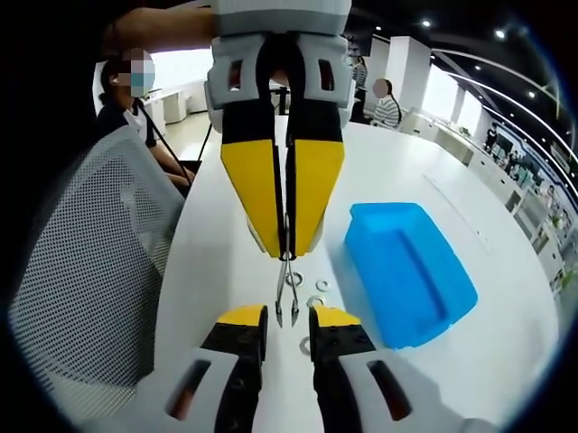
Q1. Point (402, 80) — depth in inches? Leave out the unit.
A1. 100.4

Q2. For this image, determine the depth of point (439, 320). Measure in inches. Leave out the unit.
A2. 6.0

Q3. From the camera, how far is point (349, 339) in inches? Leave out the unit.
A3. 2.7

Q4. What depth does the camera see point (320, 188) at in inches? Leave out the unit.
A4. 2.8

Q5. Do you think point (195, 186) or point (176, 126) is closer to the camera?
A5. point (195, 186)

Q6. Range to point (321, 308) in inches? Leave out the unit.
A6. 3.9

Q7. Determine the distance from point (439, 320) to point (320, 188). Measure in inches. Leave out the unit.
A7. 9.0

Q8. how far point (402, 80) from point (349, 339)
Measure in inches. Leave out the unit.
A8. 172.8

